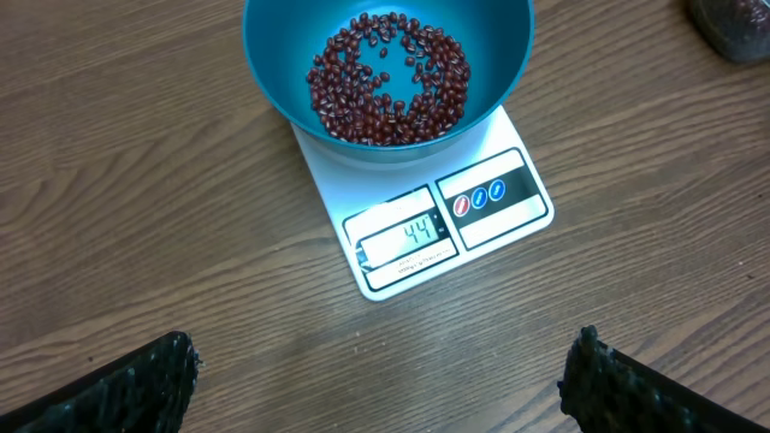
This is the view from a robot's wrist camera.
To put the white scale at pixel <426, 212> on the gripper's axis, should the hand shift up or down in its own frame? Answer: To aim directly at the white scale at pixel <426, 212>, the end effector must shift, in its own frame, down.
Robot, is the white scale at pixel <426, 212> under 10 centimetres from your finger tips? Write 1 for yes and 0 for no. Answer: 0
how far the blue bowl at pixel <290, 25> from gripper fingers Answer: Distance from the claw tips to the blue bowl at pixel <290, 25> is estimated at 243 millimetres.
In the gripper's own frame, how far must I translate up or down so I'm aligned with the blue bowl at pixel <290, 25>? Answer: For the arm to point straight at the blue bowl at pixel <290, 25>, its up/down shift in gripper coordinates is 73 millimetres up.
